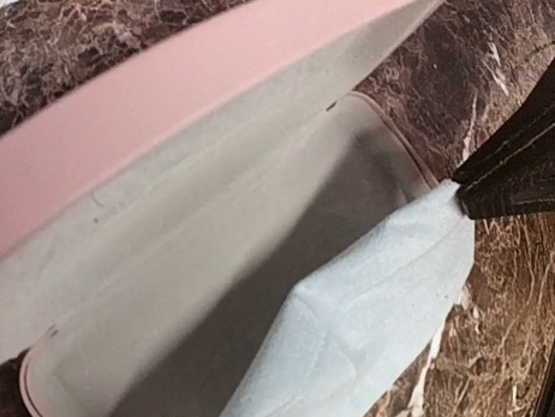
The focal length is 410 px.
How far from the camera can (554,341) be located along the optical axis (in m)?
0.203

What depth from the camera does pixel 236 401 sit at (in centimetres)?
9.4

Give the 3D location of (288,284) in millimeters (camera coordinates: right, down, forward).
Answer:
(4, 26, 144)

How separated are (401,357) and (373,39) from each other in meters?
0.105

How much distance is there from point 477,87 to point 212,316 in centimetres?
20.5

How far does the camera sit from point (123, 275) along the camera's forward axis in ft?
0.394

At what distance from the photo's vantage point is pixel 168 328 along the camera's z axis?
0.123 metres

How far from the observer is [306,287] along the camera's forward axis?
11.2 cm

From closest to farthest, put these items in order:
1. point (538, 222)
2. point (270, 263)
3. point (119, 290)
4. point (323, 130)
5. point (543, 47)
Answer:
point (119, 290) < point (270, 263) < point (323, 130) < point (538, 222) < point (543, 47)

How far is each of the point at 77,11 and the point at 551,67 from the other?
0.560 ft

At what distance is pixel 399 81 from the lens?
196 millimetres

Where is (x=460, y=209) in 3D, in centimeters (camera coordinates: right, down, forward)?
(6.4, 0.0, 13.4)

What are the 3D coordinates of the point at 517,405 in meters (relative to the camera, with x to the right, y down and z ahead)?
(0.132, 0.101, 0.179)

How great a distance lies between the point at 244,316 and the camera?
0.134 meters

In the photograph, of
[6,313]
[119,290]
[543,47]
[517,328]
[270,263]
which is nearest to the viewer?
[6,313]

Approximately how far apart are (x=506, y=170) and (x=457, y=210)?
0.083ft

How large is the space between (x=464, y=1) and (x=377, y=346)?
0.253m

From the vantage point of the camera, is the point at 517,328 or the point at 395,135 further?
the point at 517,328

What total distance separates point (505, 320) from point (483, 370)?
0.099ft

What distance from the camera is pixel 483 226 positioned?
19.5 cm

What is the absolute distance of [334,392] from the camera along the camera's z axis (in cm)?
11.7

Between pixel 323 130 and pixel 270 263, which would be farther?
pixel 323 130

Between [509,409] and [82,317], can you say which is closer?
[82,317]
